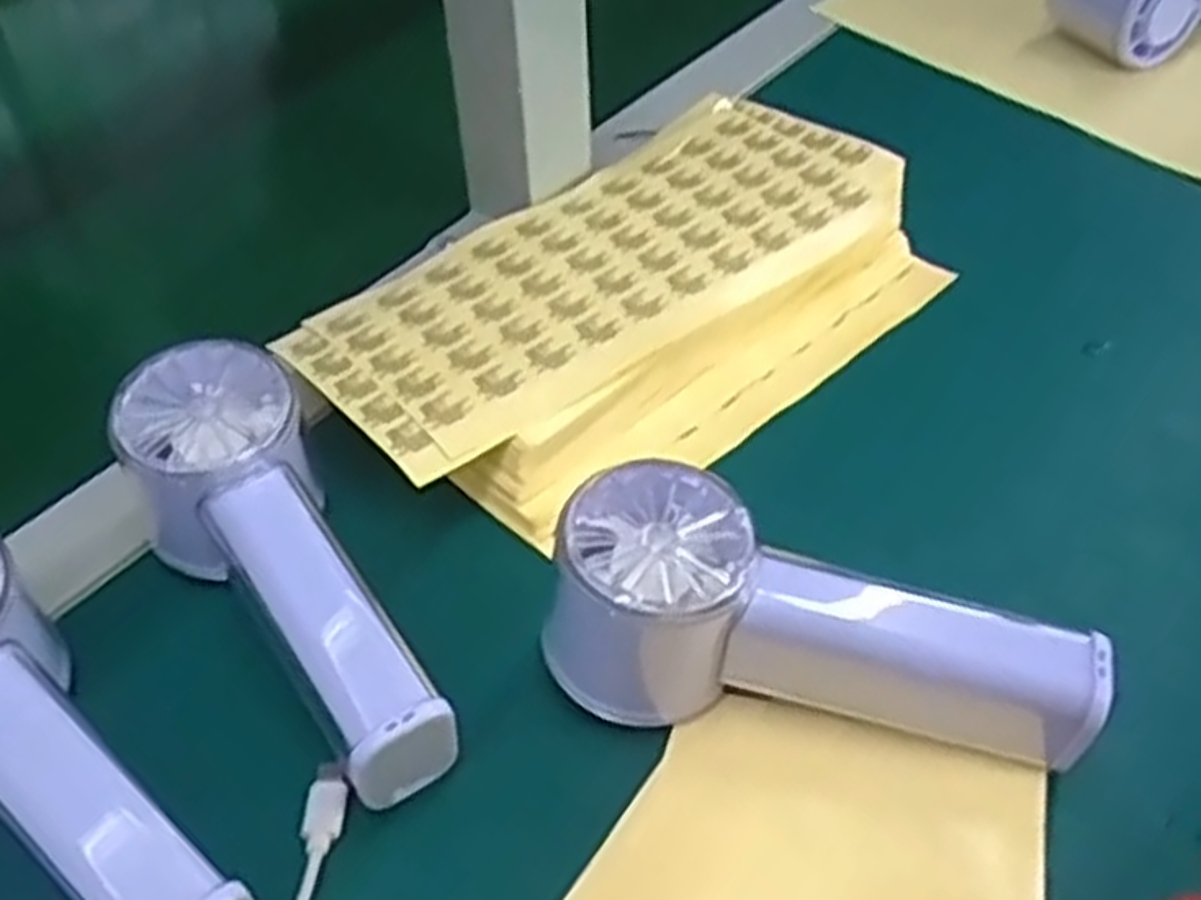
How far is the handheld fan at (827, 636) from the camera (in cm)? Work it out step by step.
Edge pixels: (557, 580), (1114, 667)
Physical size: about 15.7 cm
Apparent size = sqrt((1114 - 557)^2 + (667 - 580)^2) = 564 px
Focal length: about 1180 px
Depth = focal length * physical size / apparent size = 1180 * 15.7 / 564 = 32.8 cm
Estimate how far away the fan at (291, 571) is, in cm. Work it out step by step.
Edge pixels: (169, 347), (393, 806)
Physical size: about 15.2 cm
Apparent size = sqrt((393 - 169)^2 + (806 - 347)^2) = 511 px
Depth = focal length * physical size / apparent size = 1180 * 15.2 / 511 = 35.1 cm
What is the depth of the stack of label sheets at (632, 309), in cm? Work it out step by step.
Edge pixels: (379, 449), (903, 157)
Physical size: about 23.6 cm
Apparent size = sqrt((903 - 379)^2 + (449 - 157)^2) = 600 px
Depth = focal length * physical size / apparent size = 1180 * 23.6 / 600 = 46.4 cm
